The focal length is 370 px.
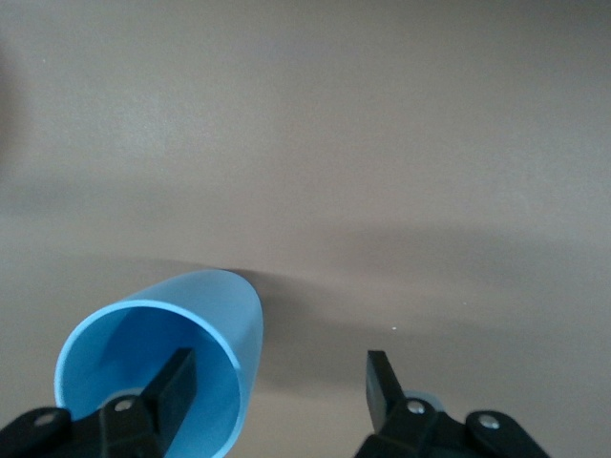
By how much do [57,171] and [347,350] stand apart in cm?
23.0

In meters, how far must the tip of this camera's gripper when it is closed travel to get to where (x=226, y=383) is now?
0.067

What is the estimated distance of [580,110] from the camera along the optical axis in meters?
0.227

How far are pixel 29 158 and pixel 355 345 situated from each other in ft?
0.832

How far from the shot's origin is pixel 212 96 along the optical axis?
0.235 meters

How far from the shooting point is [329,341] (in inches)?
9.94

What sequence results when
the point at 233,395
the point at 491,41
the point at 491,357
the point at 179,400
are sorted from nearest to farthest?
the point at 179,400
the point at 233,395
the point at 491,41
the point at 491,357

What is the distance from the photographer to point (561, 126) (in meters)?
0.228

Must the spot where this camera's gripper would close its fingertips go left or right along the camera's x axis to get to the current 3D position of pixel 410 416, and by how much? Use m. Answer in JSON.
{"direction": "right", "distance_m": 0.040}

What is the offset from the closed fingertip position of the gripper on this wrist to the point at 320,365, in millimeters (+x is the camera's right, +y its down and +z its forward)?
(19, 34, 91)

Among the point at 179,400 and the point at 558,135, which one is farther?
the point at 558,135

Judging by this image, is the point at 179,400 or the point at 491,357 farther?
the point at 491,357

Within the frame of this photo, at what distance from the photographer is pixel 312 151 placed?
23.7 cm

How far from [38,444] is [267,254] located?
6.43 inches

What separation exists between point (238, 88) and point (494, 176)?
17.2cm

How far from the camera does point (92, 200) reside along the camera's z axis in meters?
0.247

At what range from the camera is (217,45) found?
231 mm

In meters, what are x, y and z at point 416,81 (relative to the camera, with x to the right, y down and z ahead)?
(0.068, -0.093, 0.229)

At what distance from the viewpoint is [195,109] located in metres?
0.237

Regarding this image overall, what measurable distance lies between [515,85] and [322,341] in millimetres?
205

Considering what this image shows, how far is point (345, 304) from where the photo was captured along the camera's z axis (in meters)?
0.249

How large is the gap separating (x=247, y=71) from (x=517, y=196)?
18.9 centimetres

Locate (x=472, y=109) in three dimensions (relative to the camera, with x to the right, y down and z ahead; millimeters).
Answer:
(103, -76, 229)

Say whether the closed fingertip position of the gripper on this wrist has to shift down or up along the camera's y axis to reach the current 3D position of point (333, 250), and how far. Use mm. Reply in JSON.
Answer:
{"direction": "up", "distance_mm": 47}

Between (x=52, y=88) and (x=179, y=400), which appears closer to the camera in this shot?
(x=179, y=400)

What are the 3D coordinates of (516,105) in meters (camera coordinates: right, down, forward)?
(0.130, -0.078, 0.228)

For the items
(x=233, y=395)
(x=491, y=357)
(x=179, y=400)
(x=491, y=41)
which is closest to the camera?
(x=179, y=400)
